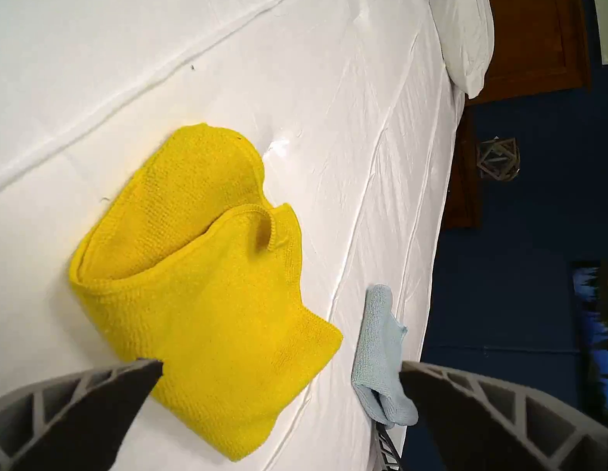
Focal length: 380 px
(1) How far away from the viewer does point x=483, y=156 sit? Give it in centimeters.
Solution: 205.2
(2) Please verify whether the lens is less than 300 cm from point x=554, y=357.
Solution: yes
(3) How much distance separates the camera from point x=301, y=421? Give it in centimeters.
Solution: 28.8
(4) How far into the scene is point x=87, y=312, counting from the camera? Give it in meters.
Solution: 0.144
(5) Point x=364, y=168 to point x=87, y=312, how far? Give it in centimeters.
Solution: 41.7
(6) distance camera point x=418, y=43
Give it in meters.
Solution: 0.909
